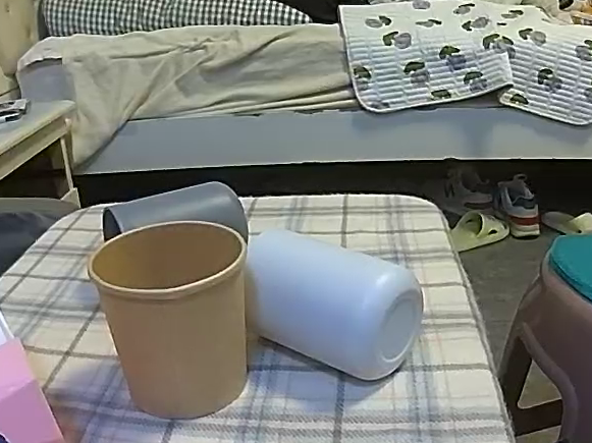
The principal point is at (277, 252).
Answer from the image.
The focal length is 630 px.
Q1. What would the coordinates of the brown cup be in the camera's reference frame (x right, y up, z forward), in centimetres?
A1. (-8.0, -1.3, 37.4)

